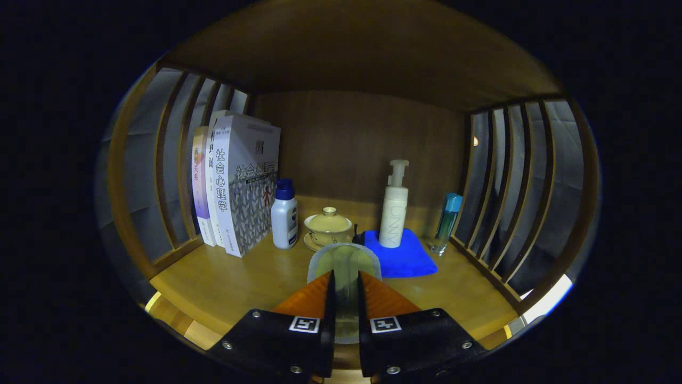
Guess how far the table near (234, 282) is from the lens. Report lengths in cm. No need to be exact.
roughly 18 centimetres
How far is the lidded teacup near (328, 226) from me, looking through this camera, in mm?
roughly 273 millimetres
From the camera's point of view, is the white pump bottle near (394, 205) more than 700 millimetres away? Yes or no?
no
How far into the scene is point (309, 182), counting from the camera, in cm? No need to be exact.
roughly 37 centimetres
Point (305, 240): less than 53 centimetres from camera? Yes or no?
yes
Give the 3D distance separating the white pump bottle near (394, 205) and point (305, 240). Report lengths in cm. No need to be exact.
roughly 17 centimetres
